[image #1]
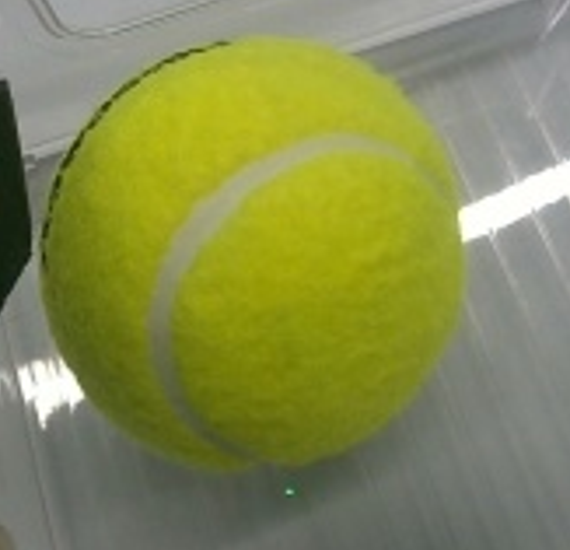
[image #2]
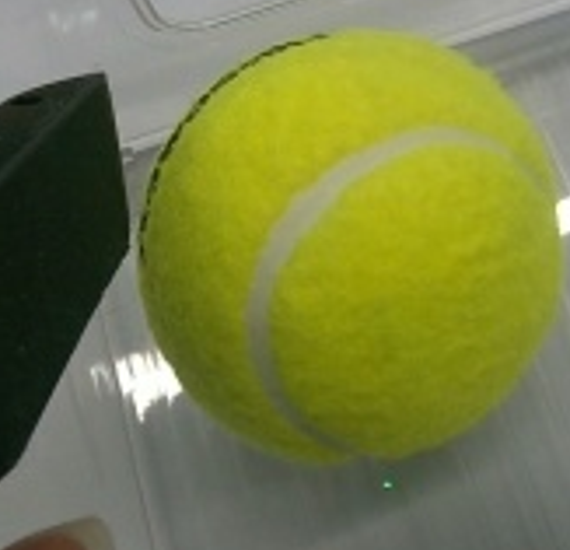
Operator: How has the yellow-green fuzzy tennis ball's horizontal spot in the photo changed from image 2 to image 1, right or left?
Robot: Left.
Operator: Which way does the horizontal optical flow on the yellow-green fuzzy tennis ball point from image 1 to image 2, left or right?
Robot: Right.
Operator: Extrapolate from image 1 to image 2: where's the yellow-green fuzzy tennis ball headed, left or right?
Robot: Right.
